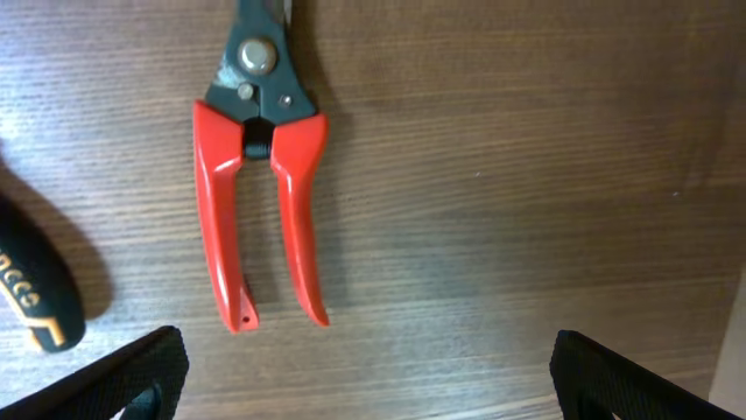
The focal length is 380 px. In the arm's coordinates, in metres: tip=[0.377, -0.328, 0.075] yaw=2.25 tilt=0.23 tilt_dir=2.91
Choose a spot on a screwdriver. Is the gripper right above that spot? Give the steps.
Screwdriver: at (37, 287)
Where the gripper would land: (337, 232)
Offset right in the image ~ -0.118 m
Offset up in the image ~ -0.011 m
Image right, in the arm's axes = (cos(yaw), sin(yaw)) = (cos(2.25), sin(2.25)) = (-0.628, 0.778)
Image up, in the arm's axes = (-sin(yaw), cos(yaw)) = (-0.778, -0.628)
Move = offset right * image right + offset up * image up = -0.118 * (-0.628, 0.778) + (-0.011) * (-0.778, -0.628) = (0.083, -0.085) m
Goal = tip + move = (0.377, -0.328) + (0.083, -0.085) = (0.460, -0.413) m
Length of the move = sqrt(0.083**2 + (-0.085)**2) = 0.119 m
Lined up (within 0.02 m)? 0.119 >= 0.02, so no
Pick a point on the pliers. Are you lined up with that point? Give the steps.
Pliers: at (260, 123)
Where the gripper would land: (337, 232)
Offset right in the image ~ -0.029 m
Offset up in the image ~ 0.049 m
Image right, in the arm's axes = (cos(yaw), sin(yaw)) = (cos(2.25), sin(2.25)) = (-0.628, 0.778)
Image up, in the arm's axes = (-sin(yaw), cos(yaw)) = (-0.778, -0.628)
Move = offset right * image right + offset up * image up = -0.029 * (-0.628, 0.778) + 0.049 * (-0.778, -0.628) = (-0.020, -0.053) m
Goal = tip + move = (0.377, -0.328) + (-0.020, -0.053) = (0.357, -0.381) m
Length of the move = sqrt((-0.020)**2 + (-0.053)**2) = 0.057 m
Lined up (within 0.02 m)? 0.057 >= 0.02, so no
